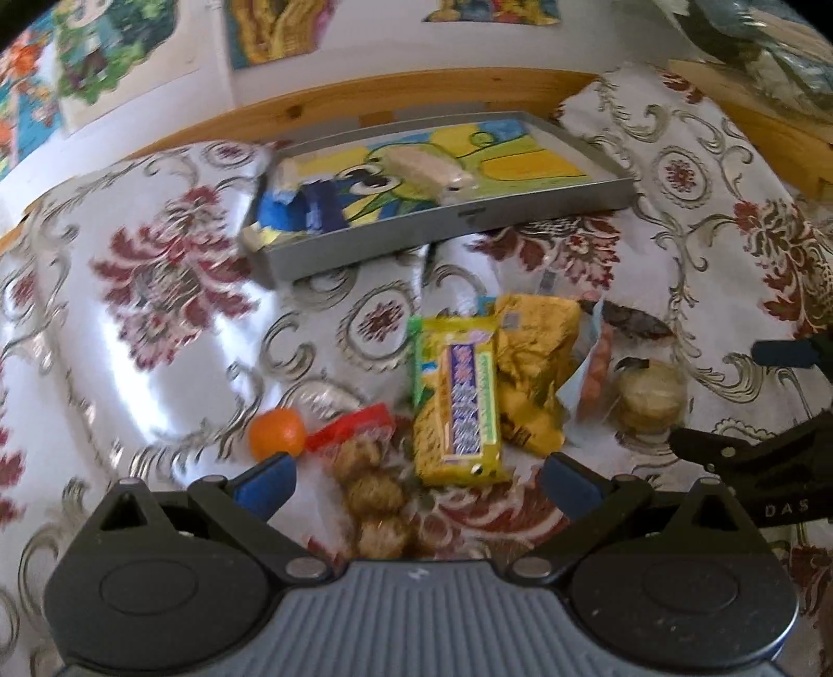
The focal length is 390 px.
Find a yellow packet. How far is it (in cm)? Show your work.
Position in the image: (455, 424)
Edge pixels: (414, 403), (494, 399)
Size in pixels = sqrt((494 - 414)^2 + (403 - 399)^2) = 80 px
True size ≈ 4.9 cm
Distance from the camera = focal length * true size / size in pixels = 390 * 4.9 / 80 = 23.9 cm
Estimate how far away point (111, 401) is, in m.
0.190
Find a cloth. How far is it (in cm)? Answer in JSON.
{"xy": [143, 346], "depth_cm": 23.7}
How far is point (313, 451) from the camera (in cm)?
22.9
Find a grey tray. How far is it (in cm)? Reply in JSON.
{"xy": [608, 191], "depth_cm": 31.1}
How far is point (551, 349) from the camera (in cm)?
24.1
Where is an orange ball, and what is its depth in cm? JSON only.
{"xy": [276, 431], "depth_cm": 21.7}
